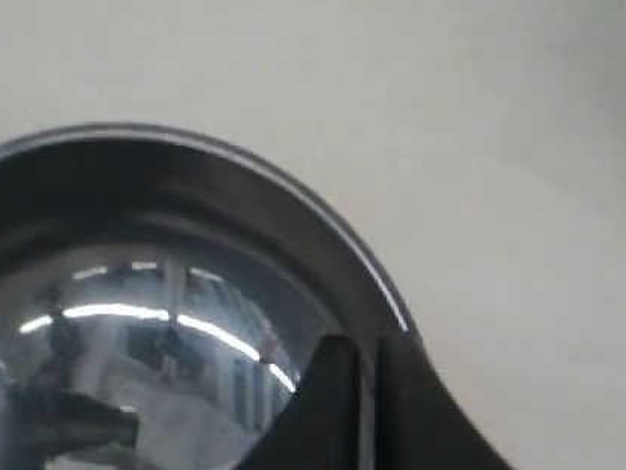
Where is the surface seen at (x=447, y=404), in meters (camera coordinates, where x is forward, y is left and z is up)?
(0.094, -0.017, -0.021)

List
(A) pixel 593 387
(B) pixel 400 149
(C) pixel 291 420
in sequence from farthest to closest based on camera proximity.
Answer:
(B) pixel 400 149 > (A) pixel 593 387 > (C) pixel 291 420

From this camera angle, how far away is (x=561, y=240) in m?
0.23

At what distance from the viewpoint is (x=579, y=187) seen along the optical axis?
23.1 cm

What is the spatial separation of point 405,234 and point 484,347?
4.3 cm

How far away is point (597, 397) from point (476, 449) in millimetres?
146

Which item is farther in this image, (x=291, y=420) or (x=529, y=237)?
(x=529, y=237)

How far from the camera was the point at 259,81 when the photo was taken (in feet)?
0.86

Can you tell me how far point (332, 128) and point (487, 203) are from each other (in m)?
0.06

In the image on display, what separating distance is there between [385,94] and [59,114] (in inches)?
4.59

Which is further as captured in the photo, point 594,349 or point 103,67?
point 103,67

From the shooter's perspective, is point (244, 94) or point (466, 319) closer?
point (466, 319)

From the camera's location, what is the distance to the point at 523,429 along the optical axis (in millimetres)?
215

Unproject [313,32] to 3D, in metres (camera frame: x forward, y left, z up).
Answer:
(0.265, 0.000, 0.073)

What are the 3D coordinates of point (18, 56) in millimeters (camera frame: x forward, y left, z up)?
(284, 108, 66)

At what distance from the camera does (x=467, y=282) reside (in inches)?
9.04

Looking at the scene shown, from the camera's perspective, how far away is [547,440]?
21.3cm

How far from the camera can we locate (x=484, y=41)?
0.25 m

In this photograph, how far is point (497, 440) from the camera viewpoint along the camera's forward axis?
21.5 centimetres

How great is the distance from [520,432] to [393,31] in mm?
140

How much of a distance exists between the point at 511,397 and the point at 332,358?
0.417ft

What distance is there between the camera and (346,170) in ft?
0.81

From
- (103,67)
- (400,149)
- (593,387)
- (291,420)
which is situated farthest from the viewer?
(103,67)
